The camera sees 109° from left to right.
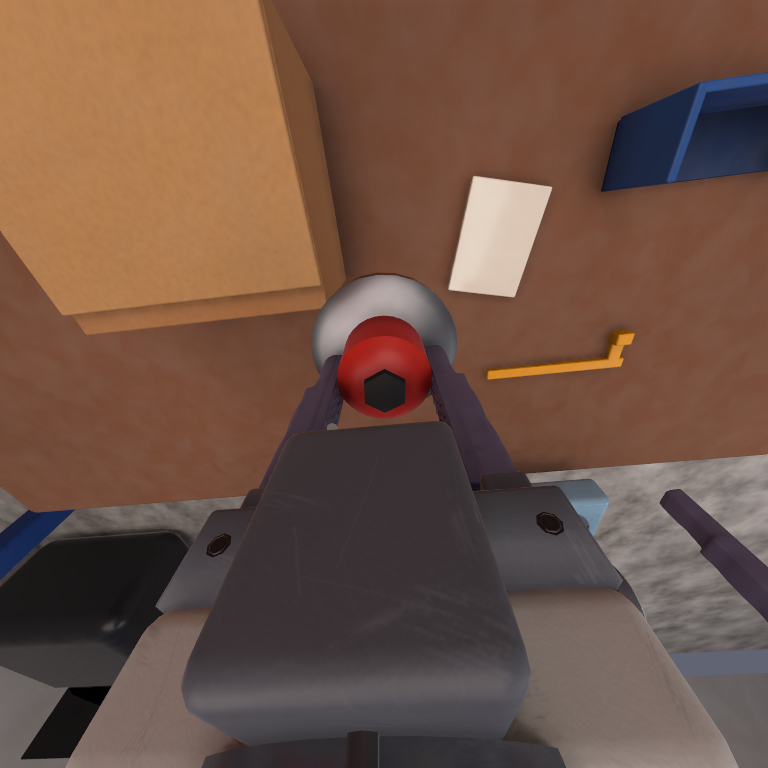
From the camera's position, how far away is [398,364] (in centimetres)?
12.5

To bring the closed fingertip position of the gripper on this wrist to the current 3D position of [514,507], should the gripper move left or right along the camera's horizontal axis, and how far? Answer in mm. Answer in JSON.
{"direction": "right", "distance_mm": 27}

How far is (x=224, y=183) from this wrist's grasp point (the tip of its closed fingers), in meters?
0.161

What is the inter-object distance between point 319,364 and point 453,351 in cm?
8.4

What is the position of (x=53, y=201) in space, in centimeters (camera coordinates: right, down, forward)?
(-22.5, -12.4, 18.6)

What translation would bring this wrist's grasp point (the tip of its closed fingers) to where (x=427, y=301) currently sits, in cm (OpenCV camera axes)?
(2.3, -3.2, -1.7)

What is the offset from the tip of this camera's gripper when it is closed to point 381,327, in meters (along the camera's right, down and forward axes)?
(-0.002, -0.015, -0.032)

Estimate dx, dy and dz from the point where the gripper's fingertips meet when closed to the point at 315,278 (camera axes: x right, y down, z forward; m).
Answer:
(-0.054, -0.069, 0.045)

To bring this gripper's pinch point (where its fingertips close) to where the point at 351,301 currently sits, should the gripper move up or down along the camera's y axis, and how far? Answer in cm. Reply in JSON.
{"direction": "up", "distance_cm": 3.2}

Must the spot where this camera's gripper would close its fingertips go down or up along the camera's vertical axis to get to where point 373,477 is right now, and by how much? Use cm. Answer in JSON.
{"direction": "down", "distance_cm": 2.7}

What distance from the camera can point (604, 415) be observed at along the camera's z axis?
469 mm

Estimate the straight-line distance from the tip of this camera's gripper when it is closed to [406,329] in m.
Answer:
0.032

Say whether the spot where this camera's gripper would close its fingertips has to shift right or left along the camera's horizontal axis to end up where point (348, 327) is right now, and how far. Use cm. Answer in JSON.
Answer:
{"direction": "left", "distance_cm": 2.1}

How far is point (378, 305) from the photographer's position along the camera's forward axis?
0.494 feet

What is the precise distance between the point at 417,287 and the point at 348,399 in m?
0.071

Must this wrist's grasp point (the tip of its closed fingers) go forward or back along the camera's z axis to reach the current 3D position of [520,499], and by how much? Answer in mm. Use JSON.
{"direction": "back", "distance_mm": 110}

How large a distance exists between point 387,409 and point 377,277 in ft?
0.233

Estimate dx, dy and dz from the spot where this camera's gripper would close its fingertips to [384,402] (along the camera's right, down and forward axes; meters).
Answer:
(-0.001, 0.022, -0.040)

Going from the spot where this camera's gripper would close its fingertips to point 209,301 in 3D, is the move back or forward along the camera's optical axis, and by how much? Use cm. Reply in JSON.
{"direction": "forward", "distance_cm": 6.1}

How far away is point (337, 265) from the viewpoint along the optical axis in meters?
0.298
